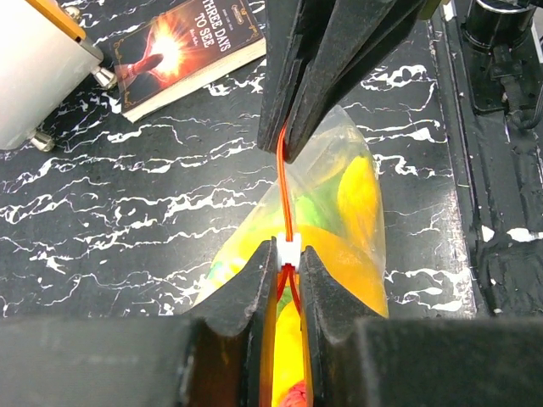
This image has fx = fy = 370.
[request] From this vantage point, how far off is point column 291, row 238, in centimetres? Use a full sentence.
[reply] The camera sees point column 291, row 238 at a depth of 14.0 centimetres.
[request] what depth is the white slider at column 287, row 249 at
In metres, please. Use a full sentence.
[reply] Looking through the camera, the white slider at column 287, row 249 is about 0.136 metres away.
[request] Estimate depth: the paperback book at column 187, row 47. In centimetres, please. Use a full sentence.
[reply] The range from the camera to the paperback book at column 187, row 47 is 49.6 centimetres.
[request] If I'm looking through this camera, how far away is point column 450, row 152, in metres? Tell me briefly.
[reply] Point column 450, row 152 is at a depth of 0.368 metres.
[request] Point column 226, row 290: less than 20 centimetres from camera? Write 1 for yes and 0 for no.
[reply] 1
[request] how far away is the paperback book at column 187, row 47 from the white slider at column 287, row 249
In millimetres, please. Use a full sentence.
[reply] Measured point to point, the white slider at column 287, row 249 and the paperback book at column 187, row 47 are 441 millimetres apart.
